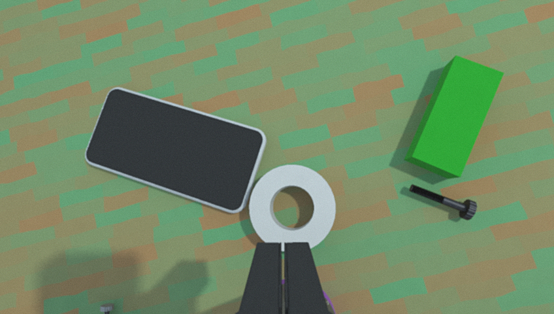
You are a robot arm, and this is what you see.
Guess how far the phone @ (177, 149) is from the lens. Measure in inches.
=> About 10.1 inches.
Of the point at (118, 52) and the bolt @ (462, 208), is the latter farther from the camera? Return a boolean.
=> False
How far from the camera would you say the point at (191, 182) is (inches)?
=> About 9.9 inches.
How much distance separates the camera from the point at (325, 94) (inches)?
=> About 10.1 inches.
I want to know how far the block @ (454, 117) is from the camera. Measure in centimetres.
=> About 22.4 centimetres.
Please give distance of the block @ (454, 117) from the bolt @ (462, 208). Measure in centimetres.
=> About 6.4 centimetres.
